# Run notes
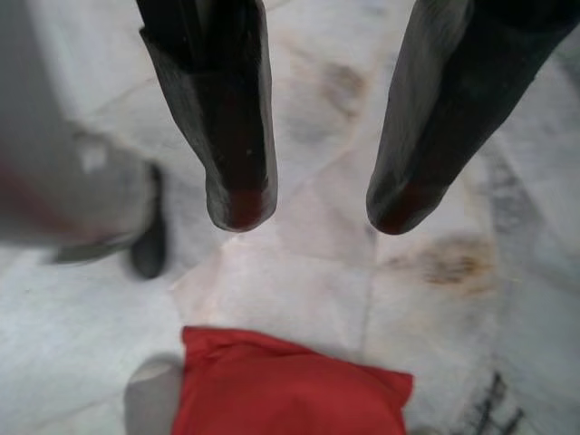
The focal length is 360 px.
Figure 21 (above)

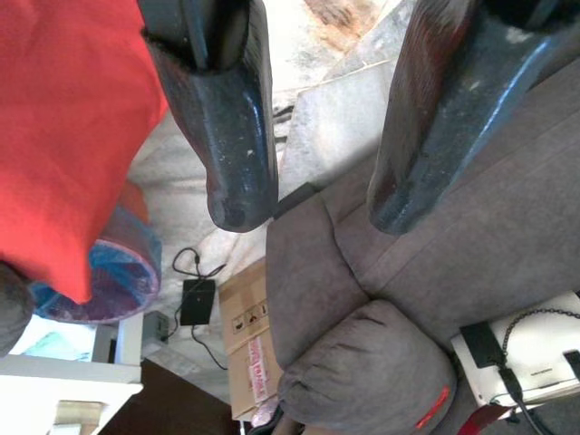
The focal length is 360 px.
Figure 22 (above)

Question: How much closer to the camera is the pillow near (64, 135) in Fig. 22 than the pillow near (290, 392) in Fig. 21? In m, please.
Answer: 0.069 m.

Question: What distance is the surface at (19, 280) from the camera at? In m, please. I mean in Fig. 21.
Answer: ~0.526 m.

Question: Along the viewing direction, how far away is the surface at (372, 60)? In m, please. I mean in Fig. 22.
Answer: ~0.796 m.

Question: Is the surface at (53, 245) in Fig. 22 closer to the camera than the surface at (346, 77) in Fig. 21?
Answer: Yes.

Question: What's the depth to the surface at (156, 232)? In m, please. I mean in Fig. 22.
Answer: ~1.001 m.

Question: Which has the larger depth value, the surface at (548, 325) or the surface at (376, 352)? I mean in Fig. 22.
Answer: The surface at (548, 325).

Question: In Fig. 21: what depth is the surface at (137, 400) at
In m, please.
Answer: ~0.493 m.

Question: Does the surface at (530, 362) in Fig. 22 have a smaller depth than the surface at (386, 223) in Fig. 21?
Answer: No.

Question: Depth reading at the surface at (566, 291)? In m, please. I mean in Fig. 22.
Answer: ~0.774 m.

